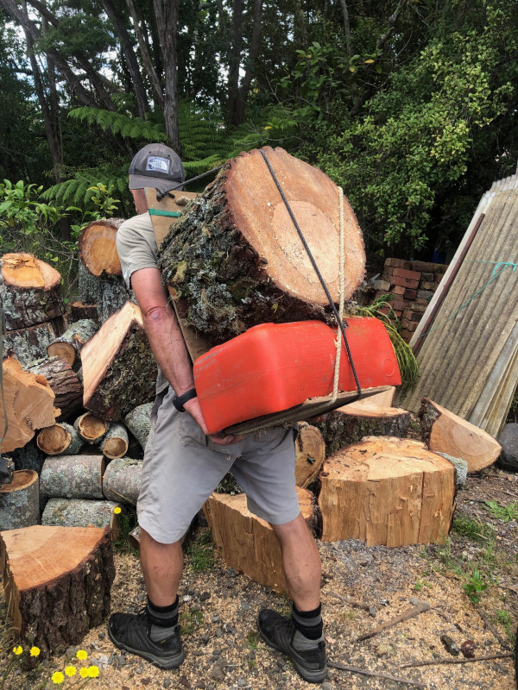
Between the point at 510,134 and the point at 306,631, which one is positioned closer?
the point at 306,631

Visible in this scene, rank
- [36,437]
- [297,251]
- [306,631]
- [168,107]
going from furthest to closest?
[168,107], [36,437], [306,631], [297,251]

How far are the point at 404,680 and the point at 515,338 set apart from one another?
8.83ft

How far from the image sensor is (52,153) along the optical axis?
367 inches

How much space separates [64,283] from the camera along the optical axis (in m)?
5.54

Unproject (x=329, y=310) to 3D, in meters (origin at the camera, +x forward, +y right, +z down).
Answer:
(1.42, 0.21, -0.10)

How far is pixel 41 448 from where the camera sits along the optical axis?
2.65m

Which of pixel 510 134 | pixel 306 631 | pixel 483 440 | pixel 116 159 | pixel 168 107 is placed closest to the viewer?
pixel 306 631

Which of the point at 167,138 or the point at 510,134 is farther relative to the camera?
the point at 167,138

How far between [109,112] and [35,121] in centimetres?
518

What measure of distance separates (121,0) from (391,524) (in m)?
8.19

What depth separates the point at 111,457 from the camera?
2.74 m

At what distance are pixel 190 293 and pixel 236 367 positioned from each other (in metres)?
0.32

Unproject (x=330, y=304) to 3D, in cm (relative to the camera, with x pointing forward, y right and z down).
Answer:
(140, 21, -12)

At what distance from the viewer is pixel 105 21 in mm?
7145

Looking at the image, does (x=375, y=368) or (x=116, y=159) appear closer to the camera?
(x=375, y=368)

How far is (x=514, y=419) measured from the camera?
395cm

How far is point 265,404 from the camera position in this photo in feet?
4.04

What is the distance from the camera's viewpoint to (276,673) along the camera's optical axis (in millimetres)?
1766

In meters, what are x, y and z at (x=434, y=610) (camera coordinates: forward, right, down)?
(2.05, 0.76, 1.15)

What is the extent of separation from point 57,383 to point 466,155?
4.15 meters

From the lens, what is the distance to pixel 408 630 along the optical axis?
1.96 meters

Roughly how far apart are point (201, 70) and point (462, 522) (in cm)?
759
